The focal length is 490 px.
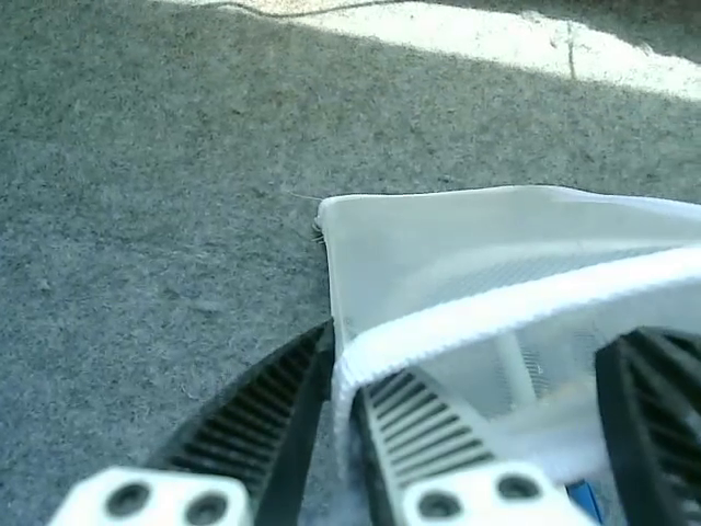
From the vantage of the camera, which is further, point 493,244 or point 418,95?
point 418,95

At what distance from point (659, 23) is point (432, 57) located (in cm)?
15.4

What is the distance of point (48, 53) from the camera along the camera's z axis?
0.944 feet

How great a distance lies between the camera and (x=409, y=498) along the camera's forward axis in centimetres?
7.2

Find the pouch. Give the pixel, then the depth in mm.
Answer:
(460, 252), 264 mm

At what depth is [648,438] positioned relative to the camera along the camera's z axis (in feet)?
0.288

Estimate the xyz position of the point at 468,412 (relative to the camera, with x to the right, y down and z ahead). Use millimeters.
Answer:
(23, 29, 97)

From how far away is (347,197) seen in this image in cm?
28.5

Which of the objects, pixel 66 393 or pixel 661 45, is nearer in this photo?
pixel 66 393

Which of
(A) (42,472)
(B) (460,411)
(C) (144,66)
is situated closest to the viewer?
(B) (460,411)

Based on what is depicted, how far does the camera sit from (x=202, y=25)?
0.298m

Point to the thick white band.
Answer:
[492,312]

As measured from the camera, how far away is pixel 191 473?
0.270ft

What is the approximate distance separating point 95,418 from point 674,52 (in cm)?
40.6

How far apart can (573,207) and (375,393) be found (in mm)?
222

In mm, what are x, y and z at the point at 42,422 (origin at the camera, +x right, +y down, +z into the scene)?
(-156, 82, 253)

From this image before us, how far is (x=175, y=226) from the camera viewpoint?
27.5 centimetres

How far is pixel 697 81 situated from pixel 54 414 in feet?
1.391

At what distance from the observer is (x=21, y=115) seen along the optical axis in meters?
0.280
